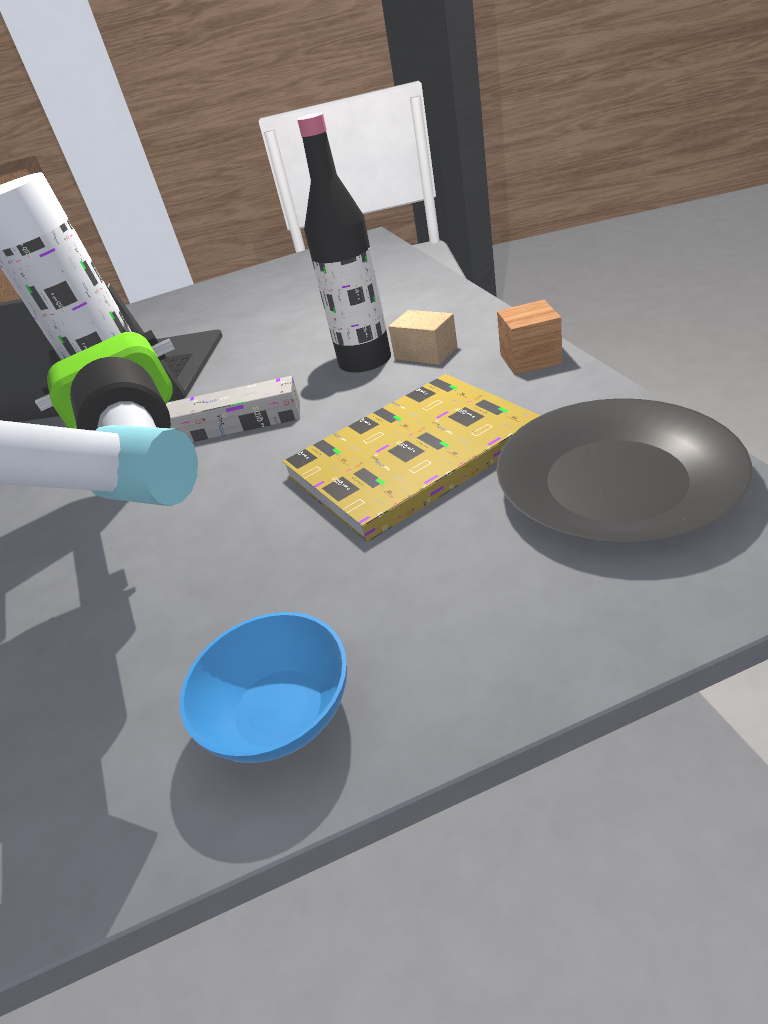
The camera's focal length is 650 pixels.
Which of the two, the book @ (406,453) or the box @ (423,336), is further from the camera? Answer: The box.
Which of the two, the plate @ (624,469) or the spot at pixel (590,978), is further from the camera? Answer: The spot at pixel (590,978).
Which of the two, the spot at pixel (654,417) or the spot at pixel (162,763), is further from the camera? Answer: The spot at pixel (654,417).
